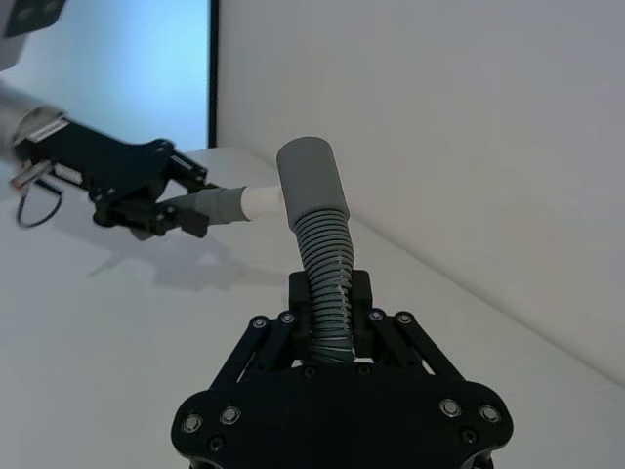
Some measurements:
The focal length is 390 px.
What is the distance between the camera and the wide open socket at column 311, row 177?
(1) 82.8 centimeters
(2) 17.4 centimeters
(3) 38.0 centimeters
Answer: 2
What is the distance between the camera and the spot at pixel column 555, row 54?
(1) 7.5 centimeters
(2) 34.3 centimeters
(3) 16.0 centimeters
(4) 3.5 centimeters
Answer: 2
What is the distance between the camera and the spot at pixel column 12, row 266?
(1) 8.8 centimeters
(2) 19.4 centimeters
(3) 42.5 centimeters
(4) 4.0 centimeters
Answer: 3
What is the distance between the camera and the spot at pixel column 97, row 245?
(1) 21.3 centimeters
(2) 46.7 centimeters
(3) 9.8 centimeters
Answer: 2
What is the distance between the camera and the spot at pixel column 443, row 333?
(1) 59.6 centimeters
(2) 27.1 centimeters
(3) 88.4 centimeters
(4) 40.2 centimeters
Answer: 4
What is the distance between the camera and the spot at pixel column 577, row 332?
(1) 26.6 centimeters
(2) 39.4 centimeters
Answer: 2
